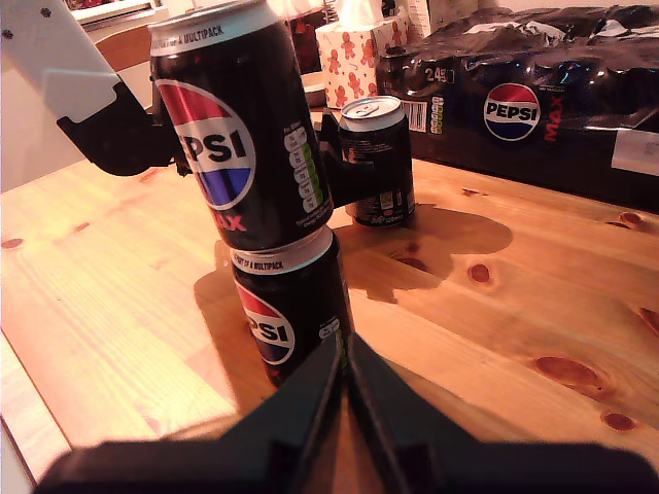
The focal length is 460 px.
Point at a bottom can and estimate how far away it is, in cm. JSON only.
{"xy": [289, 314], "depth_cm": 26.4}
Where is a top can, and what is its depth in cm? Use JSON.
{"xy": [242, 135], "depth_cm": 20.4}
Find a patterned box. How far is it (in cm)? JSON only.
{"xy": [355, 53], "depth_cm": 70.1}
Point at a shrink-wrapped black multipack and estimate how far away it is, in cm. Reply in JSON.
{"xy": [535, 103], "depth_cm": 44.0}
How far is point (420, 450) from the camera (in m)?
0.063
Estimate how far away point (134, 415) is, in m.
0.318
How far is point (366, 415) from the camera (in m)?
0.095
